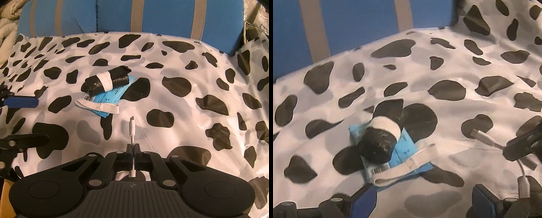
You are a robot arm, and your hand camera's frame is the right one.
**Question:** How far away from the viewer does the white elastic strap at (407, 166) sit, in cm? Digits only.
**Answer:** 26.1

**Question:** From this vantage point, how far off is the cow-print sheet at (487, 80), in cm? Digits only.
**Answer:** 41.5

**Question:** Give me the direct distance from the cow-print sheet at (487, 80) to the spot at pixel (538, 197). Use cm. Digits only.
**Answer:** 25.3

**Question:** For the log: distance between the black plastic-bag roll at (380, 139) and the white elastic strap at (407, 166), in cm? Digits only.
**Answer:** 4.7

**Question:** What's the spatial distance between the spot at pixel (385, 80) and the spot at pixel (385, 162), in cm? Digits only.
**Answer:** 21.7

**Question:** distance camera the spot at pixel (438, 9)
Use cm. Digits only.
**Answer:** 58.1

